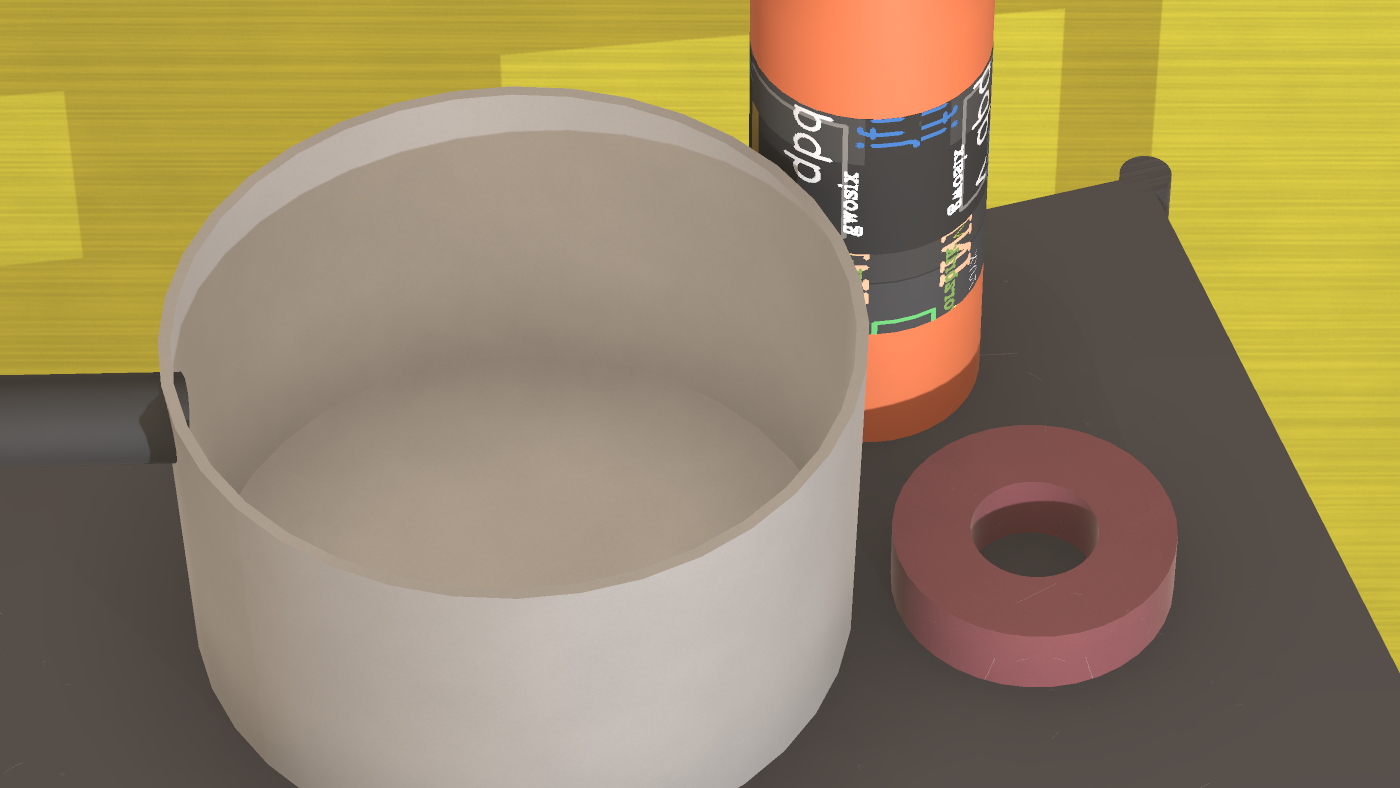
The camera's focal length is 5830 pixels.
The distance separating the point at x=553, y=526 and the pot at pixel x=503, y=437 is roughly 0.03m.
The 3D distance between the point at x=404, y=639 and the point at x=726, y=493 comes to 0.15m.
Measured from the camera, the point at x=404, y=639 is 1.35m away.
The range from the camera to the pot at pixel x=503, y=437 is 1.49m.
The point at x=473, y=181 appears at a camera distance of 1.47m.
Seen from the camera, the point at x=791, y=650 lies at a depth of 1.40m.
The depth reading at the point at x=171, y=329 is 1.39m.
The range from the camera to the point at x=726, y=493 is 1.48m.
